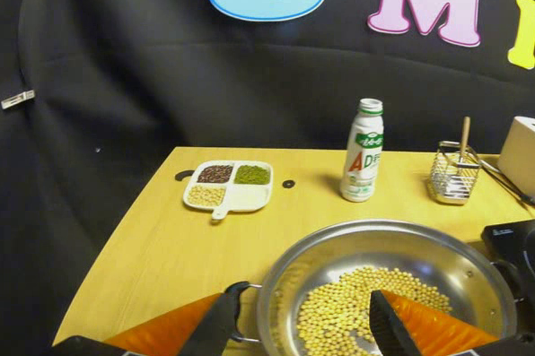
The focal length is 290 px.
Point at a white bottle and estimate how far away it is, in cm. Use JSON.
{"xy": [363, 143], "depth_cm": 45.3}
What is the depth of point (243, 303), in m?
0.306
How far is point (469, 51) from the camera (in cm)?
65.8
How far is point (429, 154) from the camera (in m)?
0.702
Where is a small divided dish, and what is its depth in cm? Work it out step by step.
Position in the image: (220, 190)
Edge pixels: (184, 191), (271, 191)
Apparent size = 271 − 184 = 87 px
True size ≈ 15.9 cm
Distance = focal length × true size ÷ apparent size = 290 × 15.9 ÷ 87 = 53.0 cm
